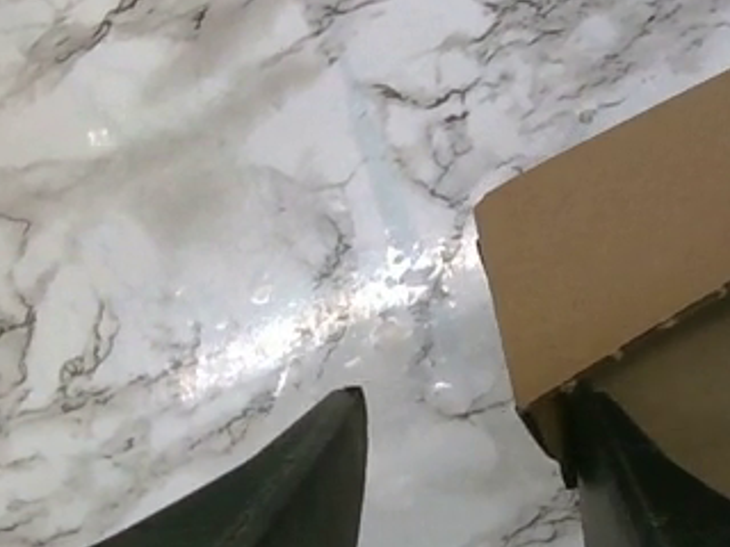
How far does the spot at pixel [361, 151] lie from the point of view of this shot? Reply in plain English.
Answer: The picture puts the spot at pixel [361, 151] at a depth of 26.6 cm.
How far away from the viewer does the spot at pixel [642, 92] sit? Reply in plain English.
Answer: Relative to the camera, the spot at pixel [642, 92] sits at a depth of 24.3 cm.
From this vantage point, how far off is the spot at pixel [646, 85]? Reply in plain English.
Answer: Looking through the camera, the spot at pixel [646, 85] is about 24.3 cm away.
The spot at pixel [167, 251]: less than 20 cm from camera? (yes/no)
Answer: no
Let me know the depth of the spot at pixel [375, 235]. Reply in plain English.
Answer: The spot at pixel [375, 235] appears at a camera distance of 26.4 cm.
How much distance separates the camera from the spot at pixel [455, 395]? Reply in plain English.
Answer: From where the picture was taken, the spot at pixel [455, 395] is about 25.6 cm away.
